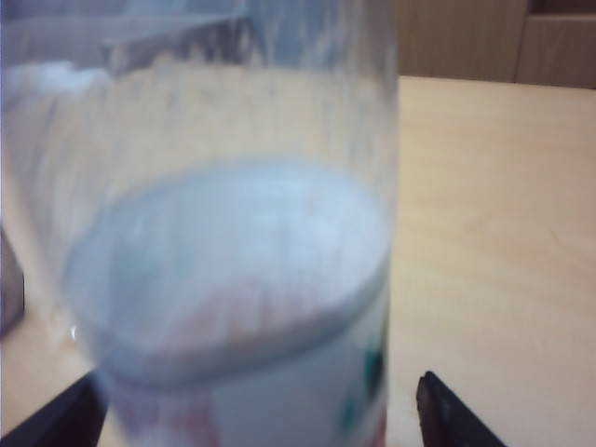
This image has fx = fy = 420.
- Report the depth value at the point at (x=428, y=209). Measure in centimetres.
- 33.6 cm
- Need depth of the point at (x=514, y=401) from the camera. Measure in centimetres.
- 19.0 cm
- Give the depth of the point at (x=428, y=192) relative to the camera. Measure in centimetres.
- 35.8 cm
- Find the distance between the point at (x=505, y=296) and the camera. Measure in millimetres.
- 247 mm
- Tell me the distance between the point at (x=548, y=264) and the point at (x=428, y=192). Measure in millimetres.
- 114 mm
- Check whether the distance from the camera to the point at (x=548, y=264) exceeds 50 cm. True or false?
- False
